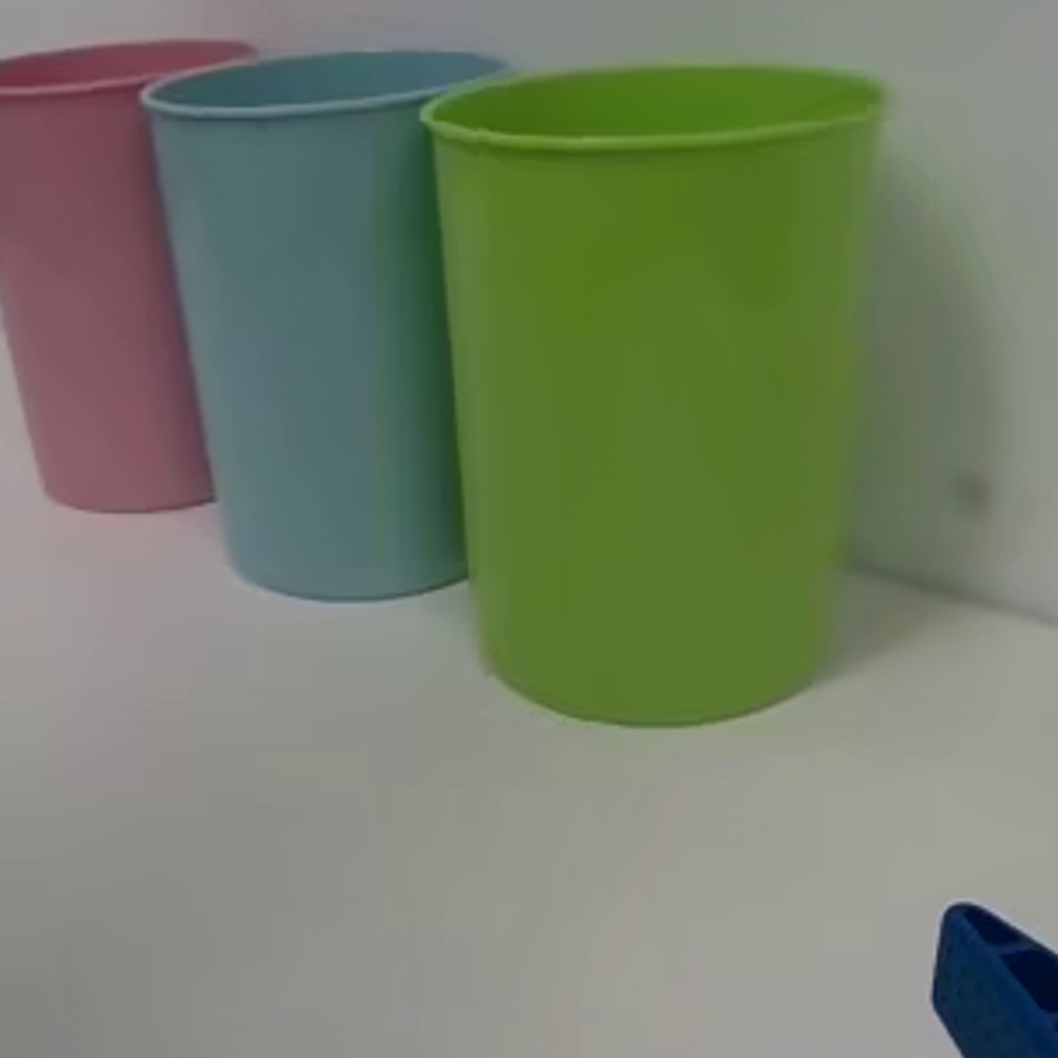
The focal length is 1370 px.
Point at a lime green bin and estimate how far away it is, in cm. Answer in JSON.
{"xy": [657, 331], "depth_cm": 44.7}
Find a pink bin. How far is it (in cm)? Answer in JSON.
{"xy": [67, 192], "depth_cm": 64.9}
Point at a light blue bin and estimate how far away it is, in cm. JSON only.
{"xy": [303, 237], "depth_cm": 54.9}
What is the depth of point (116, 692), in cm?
57.9
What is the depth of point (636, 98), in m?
0.551
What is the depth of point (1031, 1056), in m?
0.121
